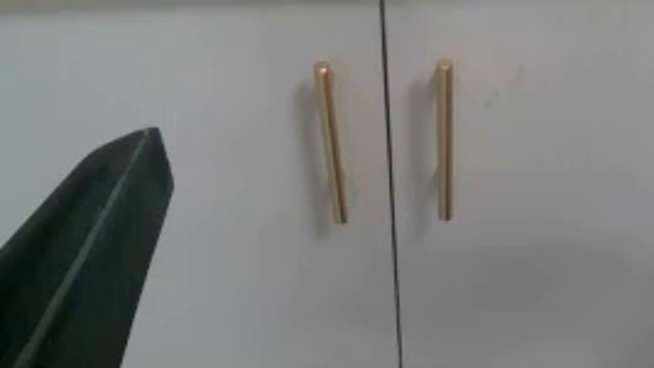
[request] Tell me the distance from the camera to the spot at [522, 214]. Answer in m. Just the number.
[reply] 0.631
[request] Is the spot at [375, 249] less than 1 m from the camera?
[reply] yes
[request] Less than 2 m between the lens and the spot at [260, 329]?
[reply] yes
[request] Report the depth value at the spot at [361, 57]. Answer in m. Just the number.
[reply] 0.518
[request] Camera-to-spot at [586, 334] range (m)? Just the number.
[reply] 0.753
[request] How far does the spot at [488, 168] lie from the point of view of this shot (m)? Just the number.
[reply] 0.594
